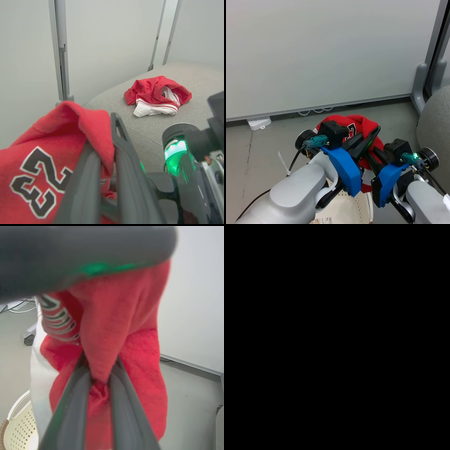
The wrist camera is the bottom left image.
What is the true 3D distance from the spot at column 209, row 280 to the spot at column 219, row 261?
2.2 inches
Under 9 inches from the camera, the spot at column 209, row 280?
no
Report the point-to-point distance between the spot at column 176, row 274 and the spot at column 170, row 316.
6.3 inches
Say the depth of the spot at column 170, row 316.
23.8 inches
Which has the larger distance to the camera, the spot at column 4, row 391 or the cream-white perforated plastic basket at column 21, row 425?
the spot at column 4, row 391
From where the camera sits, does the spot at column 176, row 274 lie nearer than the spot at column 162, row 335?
yes
